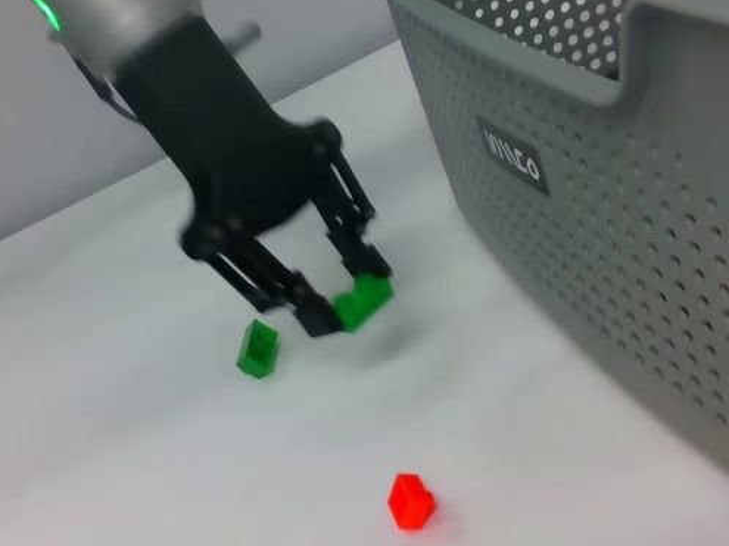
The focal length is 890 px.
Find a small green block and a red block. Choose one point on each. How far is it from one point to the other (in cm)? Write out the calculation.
Small green block: at (259, 346), depth: about 49.4 cm
Red block: at (410, 499), depth: about 35.9 cm
Gap in the image plane: about 7.7 cm
Depth gap = 49.4 - 35.9 = 13.5 cm
Straight-line distance = sqrt(gap in the image plane^2 + depth gap^2) = sqrt(7.7^2 + 13.5^2) = 15.5 cm
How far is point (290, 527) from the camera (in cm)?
39.0
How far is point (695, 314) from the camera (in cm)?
28.3
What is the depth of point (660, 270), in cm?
28.9
